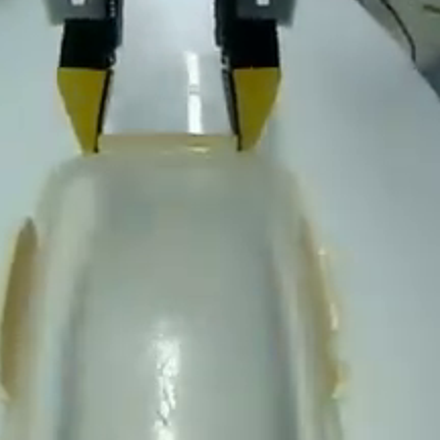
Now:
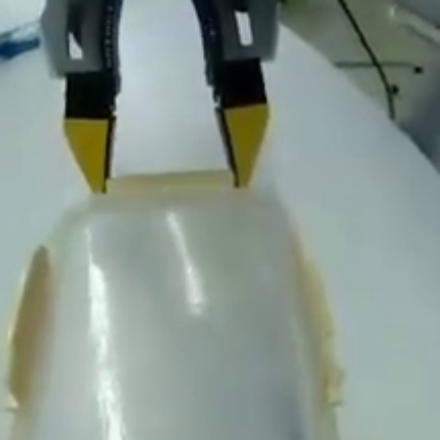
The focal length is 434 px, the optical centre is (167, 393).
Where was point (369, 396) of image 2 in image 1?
[324, 181]
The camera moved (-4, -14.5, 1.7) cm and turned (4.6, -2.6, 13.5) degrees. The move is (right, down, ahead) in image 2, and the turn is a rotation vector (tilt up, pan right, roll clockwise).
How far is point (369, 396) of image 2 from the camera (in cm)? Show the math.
Same point in image 1: (324, 181)
Lens distortion: too large to triangulate
Depth by eye ≈ 24.2 cm
